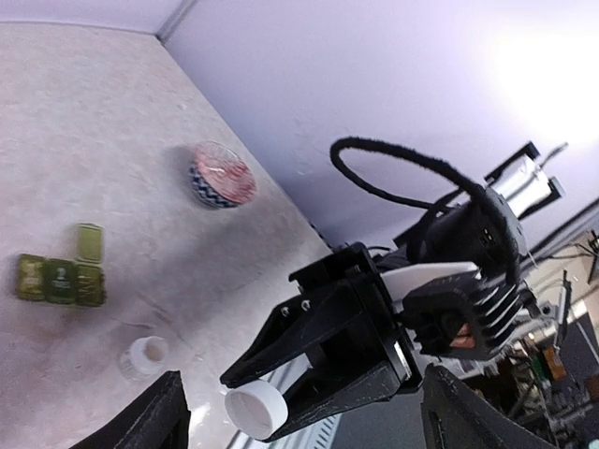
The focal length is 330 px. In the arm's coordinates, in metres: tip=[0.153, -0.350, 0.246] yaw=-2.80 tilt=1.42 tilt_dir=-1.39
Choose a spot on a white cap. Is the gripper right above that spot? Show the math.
White cap: pixel (256, 407)
Going straight down, the gripper lands at: (103, 445)
Offset right in the picture ~ 0.018 m
Offset up in the picture ~ 0.011 m
Picture right, in the arm's axes = (cos(yaw), sin(yaw)) = (cos(-2.80), sin(-2.80)) = (-0.942, -0.335)
Picture up, in the arm's axes = (-sin(yaw), cos(yaw)) = (0.335, -0.942)
Move = offset right * picture right + offset up * picture up = 0.018 * (-0.942, -0.335) + 0.011 * (0.335, -0.942) = (-0.013, -0.016) m
Goal = tip + move = (0.153, -0.350) + (-0.013, -0.016) = (0.140, -0.366) m
Length of the move = sqrt((-0.013)**2 + (-0.016)**2) = 0.021 m
Lined up (within 0.02 m)? 0.021 >= 0.02, so no
